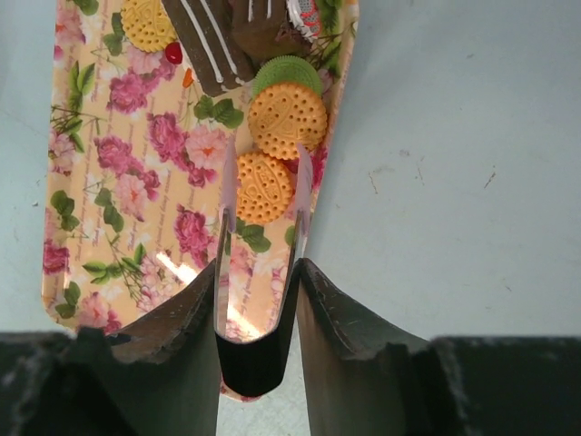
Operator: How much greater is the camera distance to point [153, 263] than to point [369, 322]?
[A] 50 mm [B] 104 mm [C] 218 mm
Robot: [C] 218 mm
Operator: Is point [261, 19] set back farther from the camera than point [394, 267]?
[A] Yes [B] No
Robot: [B] No
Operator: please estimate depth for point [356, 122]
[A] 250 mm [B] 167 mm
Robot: [A] 250 mm
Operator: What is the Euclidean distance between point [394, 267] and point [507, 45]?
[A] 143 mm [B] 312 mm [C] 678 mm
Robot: [A] 143 mm
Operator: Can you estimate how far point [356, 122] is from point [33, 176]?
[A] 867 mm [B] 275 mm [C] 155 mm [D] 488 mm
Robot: [B] 275 mm
